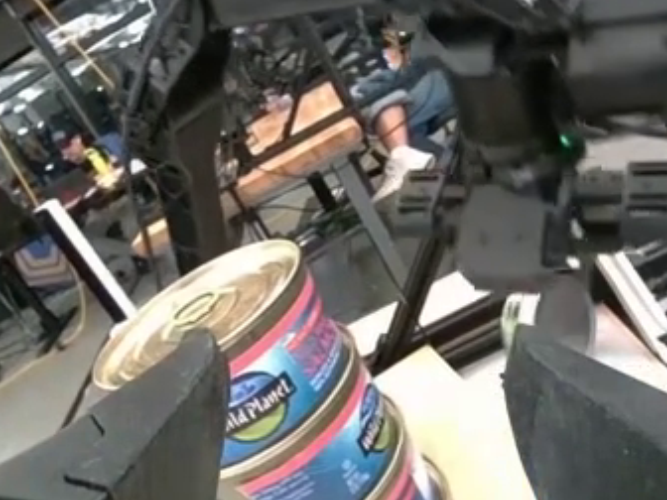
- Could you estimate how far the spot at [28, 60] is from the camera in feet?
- ~13.9 ft
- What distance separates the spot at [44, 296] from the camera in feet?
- ~15.8 ft
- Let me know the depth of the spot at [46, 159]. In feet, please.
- ~14.7 ft
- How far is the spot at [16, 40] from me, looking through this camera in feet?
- ~13.7 ft
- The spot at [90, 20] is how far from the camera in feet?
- ~13.7 ft
